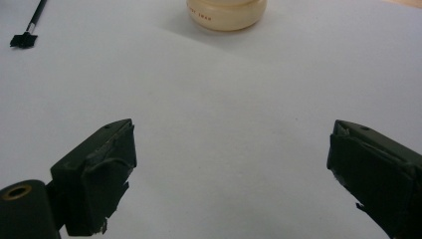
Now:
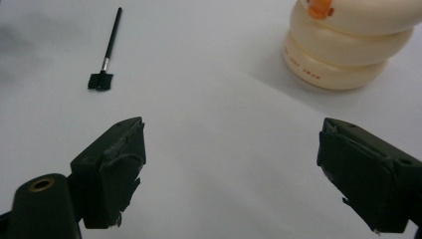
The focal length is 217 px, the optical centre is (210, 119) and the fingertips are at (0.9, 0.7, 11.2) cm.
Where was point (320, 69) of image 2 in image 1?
[218, 13]
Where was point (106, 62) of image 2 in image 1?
[31, 26]
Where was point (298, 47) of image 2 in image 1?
out of view
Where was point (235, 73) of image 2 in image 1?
[148, 27]
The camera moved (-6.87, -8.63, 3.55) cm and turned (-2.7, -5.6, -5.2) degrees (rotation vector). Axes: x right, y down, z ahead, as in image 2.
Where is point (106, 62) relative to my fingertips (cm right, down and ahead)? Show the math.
Match in image 1: (31, 26)
Lens distortion: small
With the camera's turn undone = (31, 26) rotated by (2.7, 5.6, 5.2) degrees = (70, 6)
Shift in y = 6 - 62 = -56 px
Pixels from centre = 6 - 119 = -113 px
Depth = (focal length · move down - pixels from centre · move ahead) / shift = (217 · (-8.63) - (-113) · 3.55) / (-56) = (-1872.71 - (-401.15)) / (-56) = -1471.56 / (-56) = 26.3 cm
Right of the camera ≈ -12.7 cm
Down from the camera ≈ -6.8 cm
Offset = (right, down, depth) - fingertips = (-12.7, -6.8, 26.3) - (0.9, 0.7, 11.2) = (-13.6, -7.5, 15.1) cm
Would the fingertips close on that exact spot? no
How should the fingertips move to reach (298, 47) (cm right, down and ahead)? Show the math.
Match in image 1: out of view, so can't triangulate
Depth ≈ 21.1 cm
Right of the camera = (x - centre x) · depth / focal length = (298 - 210) · 21.1 / 217 = 8.6 cm
Down from the camera = (y - centre y) · depth / focal length = (47 - 119) · 21.1 / 217 = -7.0 cm
Offset = (right, down, depth) - fingertips = (8.6, -7.0, 21.1) - (0.9, 0.7, 11.2) = (7.7, -7.7, 9.9) cm
Would the fingertips close on that exact spot? no
